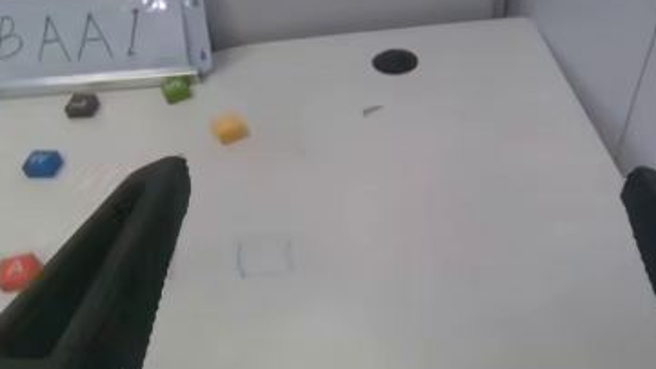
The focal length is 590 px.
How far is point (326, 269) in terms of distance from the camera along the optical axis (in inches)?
21.05

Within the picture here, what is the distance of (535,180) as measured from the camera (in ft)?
1.935

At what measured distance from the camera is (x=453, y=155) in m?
0.629

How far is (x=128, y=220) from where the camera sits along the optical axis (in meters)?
0.103

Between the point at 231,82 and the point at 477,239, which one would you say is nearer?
the point at 477,239

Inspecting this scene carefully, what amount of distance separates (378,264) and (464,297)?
82mm

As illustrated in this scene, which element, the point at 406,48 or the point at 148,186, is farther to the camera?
the point at 406,48

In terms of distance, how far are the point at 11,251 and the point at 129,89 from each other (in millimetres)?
269

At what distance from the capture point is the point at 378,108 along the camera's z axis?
69.9 cm

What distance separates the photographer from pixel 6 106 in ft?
2.547

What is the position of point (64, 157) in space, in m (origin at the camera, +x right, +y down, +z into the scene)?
(-0.300, -0.031, 0.690)

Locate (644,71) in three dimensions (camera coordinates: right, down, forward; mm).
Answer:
(304, -108, 552)

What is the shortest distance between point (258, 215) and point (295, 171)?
0.070 meters

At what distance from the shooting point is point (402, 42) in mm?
798

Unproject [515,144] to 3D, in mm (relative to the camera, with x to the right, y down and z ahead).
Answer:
(203, -43, 632)

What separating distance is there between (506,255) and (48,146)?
0.532 meters

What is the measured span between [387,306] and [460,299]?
2.46 inches

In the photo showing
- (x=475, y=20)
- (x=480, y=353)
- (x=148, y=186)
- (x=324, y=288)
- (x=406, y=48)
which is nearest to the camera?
(x=148, y=186)

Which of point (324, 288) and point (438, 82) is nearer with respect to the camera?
point (324, 288)

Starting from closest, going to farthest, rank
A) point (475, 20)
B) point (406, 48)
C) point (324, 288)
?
point (324, 288), point (406, 48), point (475, 20)

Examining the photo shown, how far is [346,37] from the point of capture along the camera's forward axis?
32.35 inches

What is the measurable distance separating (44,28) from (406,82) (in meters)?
0.461

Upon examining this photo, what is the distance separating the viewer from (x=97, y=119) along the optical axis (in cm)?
73.7
